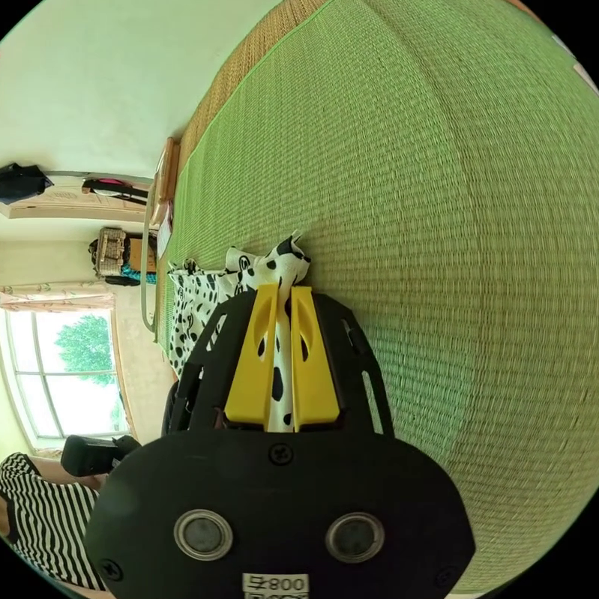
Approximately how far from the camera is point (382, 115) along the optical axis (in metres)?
0.122

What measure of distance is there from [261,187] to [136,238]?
2953mm

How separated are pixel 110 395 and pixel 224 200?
4.209m

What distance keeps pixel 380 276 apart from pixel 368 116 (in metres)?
0.137

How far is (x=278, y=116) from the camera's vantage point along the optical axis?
225 millimetres

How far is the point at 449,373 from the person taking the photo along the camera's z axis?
106 mm

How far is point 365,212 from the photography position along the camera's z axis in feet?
0.486

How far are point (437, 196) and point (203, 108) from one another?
0.851m

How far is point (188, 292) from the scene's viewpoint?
0.484 meters

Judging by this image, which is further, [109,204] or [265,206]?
[109,204]

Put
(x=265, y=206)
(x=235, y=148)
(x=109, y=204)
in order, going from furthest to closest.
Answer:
(x=109, y=204)
(x=235, y=148)
(x=265, y=206)

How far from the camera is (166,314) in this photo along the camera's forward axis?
823mm

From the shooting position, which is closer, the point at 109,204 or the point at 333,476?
the point at 333,476

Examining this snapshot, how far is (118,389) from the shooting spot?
261.2 cm

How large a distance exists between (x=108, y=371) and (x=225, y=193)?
3.989 metres

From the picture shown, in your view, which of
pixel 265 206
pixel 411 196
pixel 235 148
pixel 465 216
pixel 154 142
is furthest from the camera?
pixel 154 142

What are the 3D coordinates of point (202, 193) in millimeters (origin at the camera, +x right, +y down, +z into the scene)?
(-243, -266, 454)

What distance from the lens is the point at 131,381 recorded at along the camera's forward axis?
8.800ft

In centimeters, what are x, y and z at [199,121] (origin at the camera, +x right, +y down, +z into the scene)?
(-34.4, -63.5, 52.9)

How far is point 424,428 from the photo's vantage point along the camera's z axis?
0.113m

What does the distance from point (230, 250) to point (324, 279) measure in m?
0.158

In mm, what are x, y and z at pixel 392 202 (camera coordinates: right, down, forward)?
(66, -67, 131)

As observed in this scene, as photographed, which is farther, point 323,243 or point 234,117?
point 234,117
